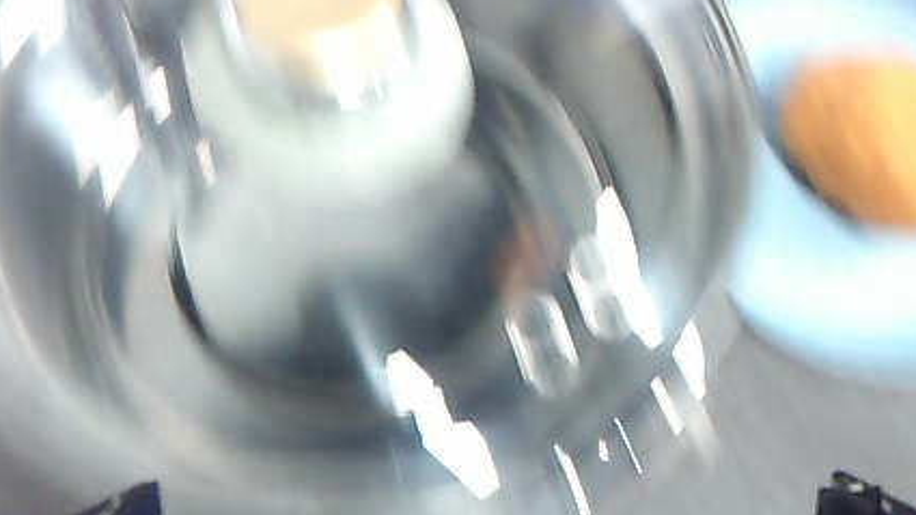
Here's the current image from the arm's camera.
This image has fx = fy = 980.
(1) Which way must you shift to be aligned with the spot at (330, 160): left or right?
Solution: left
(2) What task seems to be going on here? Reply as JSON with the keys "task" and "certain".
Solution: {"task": "moving in close to or handling a shiny round object on a grey surface", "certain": false}
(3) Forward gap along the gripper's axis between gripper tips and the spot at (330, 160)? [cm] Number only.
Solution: 13.7
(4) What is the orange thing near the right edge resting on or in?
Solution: It appears to be on or in a round, light blue object that looks like a plate or bowl.
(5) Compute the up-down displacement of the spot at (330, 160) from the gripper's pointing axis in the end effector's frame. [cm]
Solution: 1.9 up
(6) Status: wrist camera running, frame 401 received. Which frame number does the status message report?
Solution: Frame 401
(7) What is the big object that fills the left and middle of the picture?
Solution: It is a shiny, round, silver or see-through object, possibly a lid or bowl, but it is too blurry to be sure.
